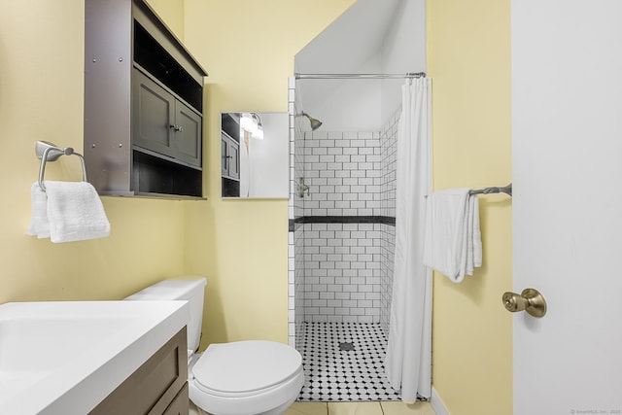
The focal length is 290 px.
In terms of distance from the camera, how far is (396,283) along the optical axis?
6.05 ft

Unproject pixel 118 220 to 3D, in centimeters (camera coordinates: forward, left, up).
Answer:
(134, 89, -6)

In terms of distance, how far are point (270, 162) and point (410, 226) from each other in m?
0.95

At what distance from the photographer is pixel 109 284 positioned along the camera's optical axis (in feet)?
4.23

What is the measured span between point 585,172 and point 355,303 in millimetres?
2575

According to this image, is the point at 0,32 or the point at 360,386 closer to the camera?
the point at 0,32

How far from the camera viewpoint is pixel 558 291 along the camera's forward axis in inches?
24.0

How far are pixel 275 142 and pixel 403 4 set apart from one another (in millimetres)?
1354

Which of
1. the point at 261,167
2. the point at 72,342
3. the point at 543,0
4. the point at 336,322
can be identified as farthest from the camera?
the point at 336,322

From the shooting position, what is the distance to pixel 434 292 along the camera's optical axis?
67.6 inches

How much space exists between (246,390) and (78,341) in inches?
26.0

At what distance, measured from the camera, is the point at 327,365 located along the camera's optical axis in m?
2.10

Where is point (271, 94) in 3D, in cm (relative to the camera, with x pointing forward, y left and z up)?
(190, 26, 74)

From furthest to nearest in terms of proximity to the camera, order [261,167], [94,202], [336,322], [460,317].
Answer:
[336,322]
[261,167]
[460,317]
[94,202]

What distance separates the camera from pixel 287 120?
6.11ft

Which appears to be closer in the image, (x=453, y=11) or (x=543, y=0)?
(x=543, y=0)

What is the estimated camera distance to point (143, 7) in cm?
119

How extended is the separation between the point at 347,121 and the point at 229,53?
1.34 m

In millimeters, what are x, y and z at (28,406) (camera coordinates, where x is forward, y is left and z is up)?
(430, 417, -294)

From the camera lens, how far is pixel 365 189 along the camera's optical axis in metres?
2.88

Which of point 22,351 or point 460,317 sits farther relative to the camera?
point 460,317

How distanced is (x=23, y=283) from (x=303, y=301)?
82.6 inches

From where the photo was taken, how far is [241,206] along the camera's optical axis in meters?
1.91
